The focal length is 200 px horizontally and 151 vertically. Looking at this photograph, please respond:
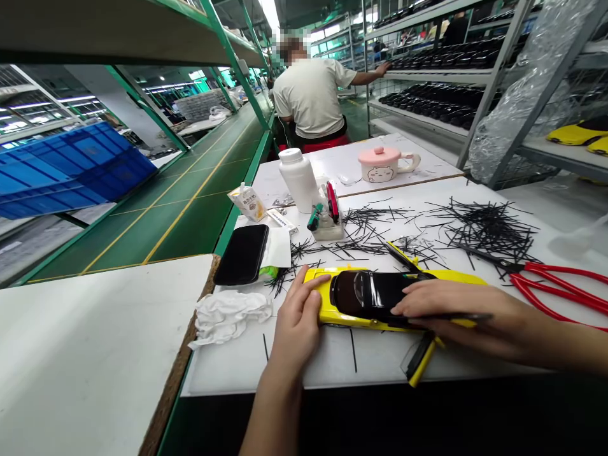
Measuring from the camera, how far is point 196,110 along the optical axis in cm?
254.8

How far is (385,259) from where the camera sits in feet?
1.117

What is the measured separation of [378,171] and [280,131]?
5.329ft

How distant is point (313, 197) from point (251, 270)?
0.789ft

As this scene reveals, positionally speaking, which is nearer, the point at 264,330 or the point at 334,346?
the point at 334,346

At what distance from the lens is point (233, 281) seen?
34.7 centimetres

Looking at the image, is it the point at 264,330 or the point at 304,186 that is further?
the point at 304,186

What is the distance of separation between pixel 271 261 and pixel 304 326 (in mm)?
159

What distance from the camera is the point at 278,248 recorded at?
38.0 cm

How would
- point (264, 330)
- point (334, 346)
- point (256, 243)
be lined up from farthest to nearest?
point (256, 243), point (264, 330), point (334, 346)

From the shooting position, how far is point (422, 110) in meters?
1.293

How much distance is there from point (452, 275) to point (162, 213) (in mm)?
877

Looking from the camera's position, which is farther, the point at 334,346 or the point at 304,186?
the point at 304,186

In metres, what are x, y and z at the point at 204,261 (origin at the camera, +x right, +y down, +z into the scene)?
(-0.213, 0.095, 0.437)

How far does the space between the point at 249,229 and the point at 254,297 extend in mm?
190

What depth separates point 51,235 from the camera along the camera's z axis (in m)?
1.883

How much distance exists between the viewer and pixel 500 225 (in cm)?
34.2

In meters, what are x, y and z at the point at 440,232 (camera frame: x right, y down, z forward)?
(0.243, 0.010, 0.356)

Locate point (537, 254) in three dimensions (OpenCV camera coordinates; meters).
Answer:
(0.344, 0.051, 0.290)

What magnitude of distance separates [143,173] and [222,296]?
119.4cm

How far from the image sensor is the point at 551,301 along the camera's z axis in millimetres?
235

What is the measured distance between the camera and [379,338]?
25.1 cm

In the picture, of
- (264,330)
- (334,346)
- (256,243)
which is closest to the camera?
(334,346)
